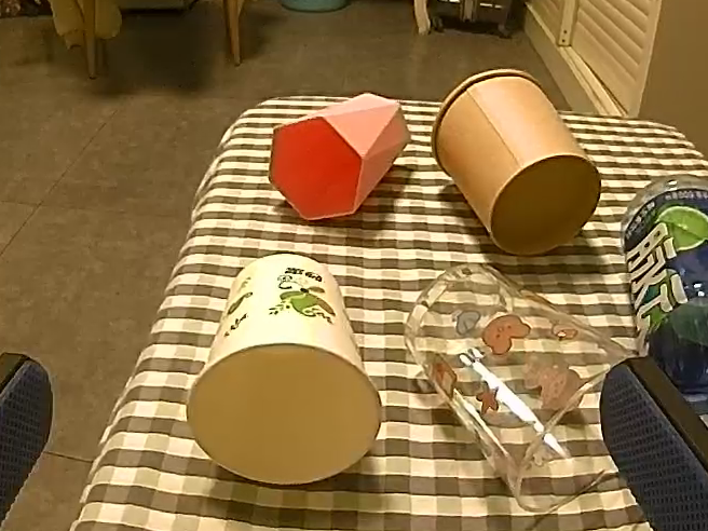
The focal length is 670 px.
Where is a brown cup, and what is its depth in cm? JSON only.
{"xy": [527, 179], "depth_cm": 35.5}
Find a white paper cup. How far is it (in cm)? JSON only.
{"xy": [282, 399], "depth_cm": 22.8}
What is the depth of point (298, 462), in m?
0.24
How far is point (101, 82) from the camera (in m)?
1.93
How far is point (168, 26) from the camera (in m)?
2.38
